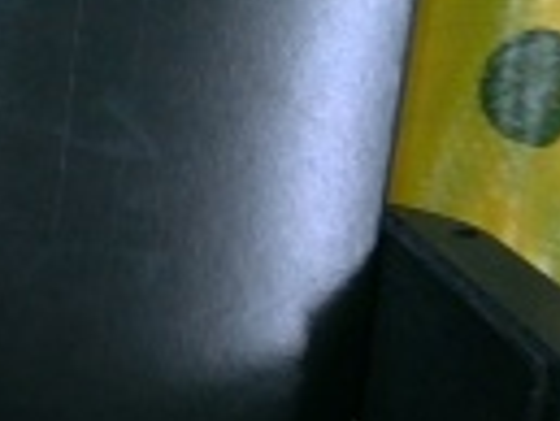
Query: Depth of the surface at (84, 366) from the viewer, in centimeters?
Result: 8.5 centimeters
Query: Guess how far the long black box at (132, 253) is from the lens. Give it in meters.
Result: 0.087 meters
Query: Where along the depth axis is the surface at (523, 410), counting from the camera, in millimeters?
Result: 79 millimeters
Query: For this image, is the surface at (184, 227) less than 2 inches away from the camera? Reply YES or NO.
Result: NO
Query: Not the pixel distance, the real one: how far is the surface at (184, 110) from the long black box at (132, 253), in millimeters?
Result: 14 millimeters
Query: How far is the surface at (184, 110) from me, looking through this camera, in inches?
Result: 3.5 inches
